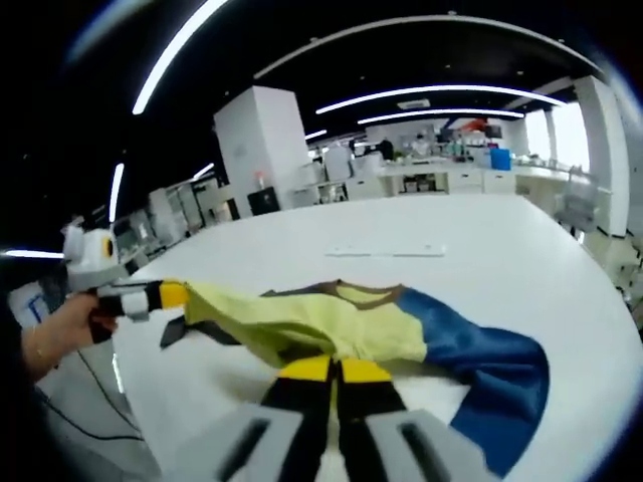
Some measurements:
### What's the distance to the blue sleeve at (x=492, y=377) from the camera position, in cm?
About 14.0 cm

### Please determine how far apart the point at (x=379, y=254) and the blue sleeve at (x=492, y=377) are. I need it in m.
About 0.378 m

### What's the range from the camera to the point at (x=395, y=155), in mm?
About 4759 mm

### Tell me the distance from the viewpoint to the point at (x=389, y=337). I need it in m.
About 0.247 m

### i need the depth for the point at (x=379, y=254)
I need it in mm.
About 492 mm

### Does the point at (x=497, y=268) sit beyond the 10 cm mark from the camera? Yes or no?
Yes

